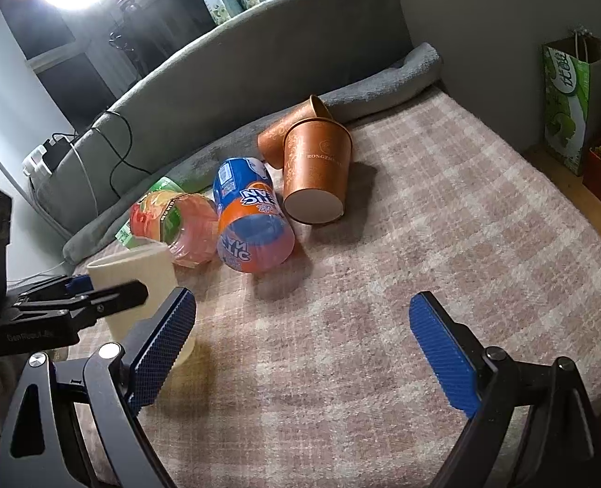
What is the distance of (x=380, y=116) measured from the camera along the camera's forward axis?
0.327 meters

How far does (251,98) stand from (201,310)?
0.297 meters

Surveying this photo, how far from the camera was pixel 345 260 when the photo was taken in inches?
8.85

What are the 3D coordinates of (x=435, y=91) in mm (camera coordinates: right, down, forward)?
(176, -193, 301)

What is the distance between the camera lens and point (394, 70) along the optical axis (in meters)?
0.303

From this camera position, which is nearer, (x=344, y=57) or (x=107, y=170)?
(x=344, y=57)

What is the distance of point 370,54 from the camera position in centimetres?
33.0

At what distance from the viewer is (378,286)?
19.6 cm

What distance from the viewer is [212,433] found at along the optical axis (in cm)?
17.4

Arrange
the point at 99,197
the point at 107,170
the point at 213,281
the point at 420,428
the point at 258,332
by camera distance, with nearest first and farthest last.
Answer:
the point at 420,428 < the point at 258,332 < the point at 213,281 < the point at 107,170 < the point at 99,197

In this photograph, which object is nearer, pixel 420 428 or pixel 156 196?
pixel 420 428

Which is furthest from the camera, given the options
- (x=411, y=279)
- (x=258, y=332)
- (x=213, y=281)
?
(x=213, y=281)

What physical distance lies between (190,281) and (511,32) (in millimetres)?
615

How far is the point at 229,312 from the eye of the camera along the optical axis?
0.246 meters

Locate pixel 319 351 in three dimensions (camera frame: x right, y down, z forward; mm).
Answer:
(13, 74, 186)

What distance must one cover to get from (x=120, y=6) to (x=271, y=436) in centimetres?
64.7

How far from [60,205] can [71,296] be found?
0.476 meters

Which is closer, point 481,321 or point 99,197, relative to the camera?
point 481,321

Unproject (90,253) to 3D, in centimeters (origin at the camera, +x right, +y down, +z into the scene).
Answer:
(-46.1, 3.4, 50.7)

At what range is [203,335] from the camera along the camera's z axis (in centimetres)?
24.1

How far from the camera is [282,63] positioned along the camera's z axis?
1.108 feet

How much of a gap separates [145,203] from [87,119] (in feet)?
2.969

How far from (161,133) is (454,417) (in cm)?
49.8
